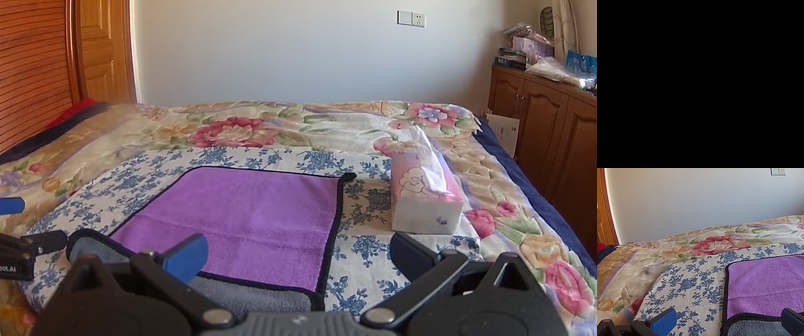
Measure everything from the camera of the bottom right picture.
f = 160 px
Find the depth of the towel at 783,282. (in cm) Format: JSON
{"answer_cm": 30.9}

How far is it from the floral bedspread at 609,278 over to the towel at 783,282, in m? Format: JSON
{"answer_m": 0.587}

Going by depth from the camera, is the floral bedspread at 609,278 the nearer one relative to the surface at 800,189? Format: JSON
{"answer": true}

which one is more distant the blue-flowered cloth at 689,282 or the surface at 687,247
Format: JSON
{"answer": "surface at 687,247"}

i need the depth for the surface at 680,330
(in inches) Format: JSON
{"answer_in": 9.9}

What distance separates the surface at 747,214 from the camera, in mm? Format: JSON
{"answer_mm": 1625}

